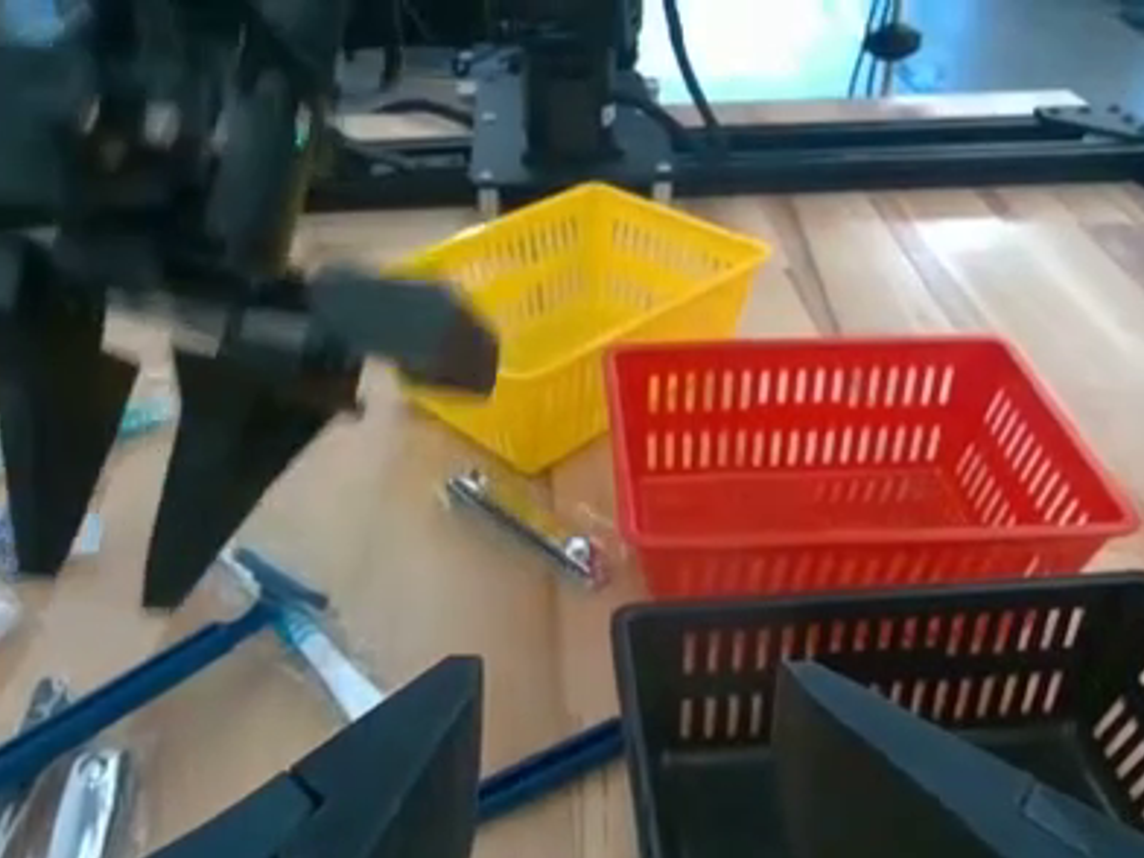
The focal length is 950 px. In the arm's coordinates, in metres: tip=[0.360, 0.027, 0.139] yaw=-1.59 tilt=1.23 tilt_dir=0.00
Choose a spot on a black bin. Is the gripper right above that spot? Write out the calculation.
Black bin: pixel (725, 847)
Going straight down, the gripper lands: below the image
Gap right in the image ≈ 0.030 m
Gap up in the image ≈ 0.073 m
Image right, in the arm's axes = (cos(yaw), sin(yaw)) = (cos(-1.59), sin(-1.59)) = (-0.019, -1.000)
Image up, in the arm's axes = (-sin(yaw), cos(yaw)) = (1.000, -0.019)
Move = gap right · image right + gap up · image up = 0.030 · (-0.019, -1.000) + 0.073 · (1.000, -0.019) = (0.072, -0.031) m
Target = tip + move = (0.360, 0.027) + (0.072, -0.031) = (0.432, -0.004) m
Length of the move = √(0.072² + (-0.031)²) = 0.078 m
Lined up (within 0.02 m)? 0.078 ≥ 0.02, so no
